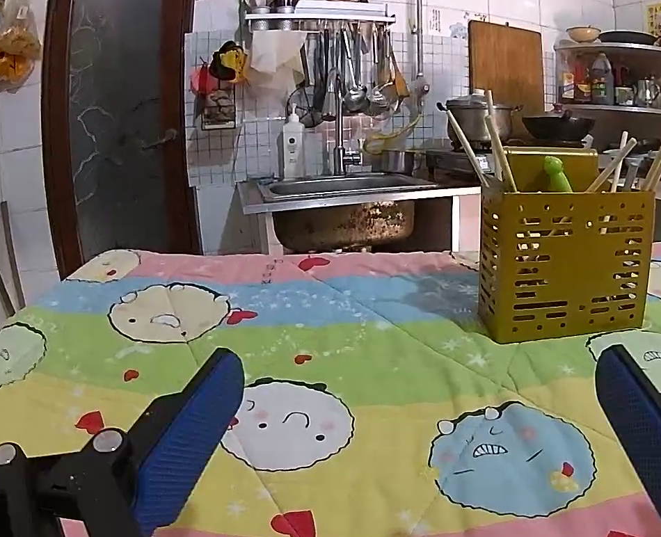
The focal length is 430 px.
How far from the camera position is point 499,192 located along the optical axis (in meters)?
0.325

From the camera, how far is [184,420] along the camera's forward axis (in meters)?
0.087

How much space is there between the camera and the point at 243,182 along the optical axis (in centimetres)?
160.5

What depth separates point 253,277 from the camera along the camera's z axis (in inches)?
20.98

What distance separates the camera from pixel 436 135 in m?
1.739

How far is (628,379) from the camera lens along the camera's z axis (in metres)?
0.081

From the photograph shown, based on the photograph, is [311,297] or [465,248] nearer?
[311,297]

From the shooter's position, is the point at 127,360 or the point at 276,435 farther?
the point at 127,360

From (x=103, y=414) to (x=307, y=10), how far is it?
1592mm

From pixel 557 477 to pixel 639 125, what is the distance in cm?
239.5

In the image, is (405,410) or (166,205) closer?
(405,410)

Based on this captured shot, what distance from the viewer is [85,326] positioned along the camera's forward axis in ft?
1.288

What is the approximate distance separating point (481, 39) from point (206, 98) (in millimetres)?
1247

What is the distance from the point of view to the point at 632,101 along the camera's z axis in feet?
5.286

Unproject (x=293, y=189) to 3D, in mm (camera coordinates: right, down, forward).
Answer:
(-121, -251, 1373)

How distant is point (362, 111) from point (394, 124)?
0.539 ft

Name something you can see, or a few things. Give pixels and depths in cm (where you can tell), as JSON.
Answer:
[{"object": "steel sink", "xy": [341, 188]}, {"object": "yellow perforated utensil holder", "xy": [567, 267], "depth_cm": 32.2}, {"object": "cartoon quilt", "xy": [348, 387], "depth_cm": 30.6}, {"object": "rack", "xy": [347, 15], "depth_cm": 148.3}, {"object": "green-handled utensil", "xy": [556, 173], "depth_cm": 35.7}, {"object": "brown door", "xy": [122, 102], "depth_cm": 146.9}]

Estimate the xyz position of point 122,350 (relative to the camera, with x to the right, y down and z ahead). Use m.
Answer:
(-0.191, 0.076, 0.354)
